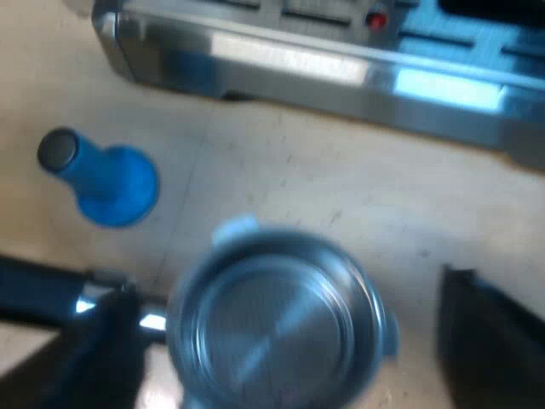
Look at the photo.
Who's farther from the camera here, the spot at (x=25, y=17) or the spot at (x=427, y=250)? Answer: the spot at (x=25, y=17)
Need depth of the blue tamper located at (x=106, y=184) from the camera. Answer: 29.1 cm
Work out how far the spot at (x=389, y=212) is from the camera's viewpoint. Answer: 29.3 cm
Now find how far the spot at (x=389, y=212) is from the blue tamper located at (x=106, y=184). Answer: 15.9 cm
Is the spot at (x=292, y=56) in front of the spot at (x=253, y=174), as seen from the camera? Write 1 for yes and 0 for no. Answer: 1
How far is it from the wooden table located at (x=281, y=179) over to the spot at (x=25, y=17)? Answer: 22.7 cm
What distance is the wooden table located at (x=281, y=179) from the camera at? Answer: 30.9 cm
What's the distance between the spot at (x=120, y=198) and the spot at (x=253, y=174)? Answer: 7.8 cm
